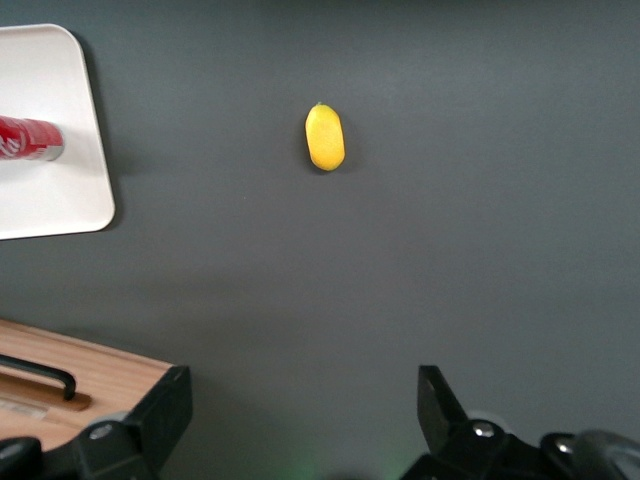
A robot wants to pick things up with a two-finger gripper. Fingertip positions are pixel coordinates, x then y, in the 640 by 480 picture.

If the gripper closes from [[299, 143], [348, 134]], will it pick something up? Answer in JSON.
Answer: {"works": true}

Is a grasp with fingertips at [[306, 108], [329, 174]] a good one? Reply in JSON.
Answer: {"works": true}

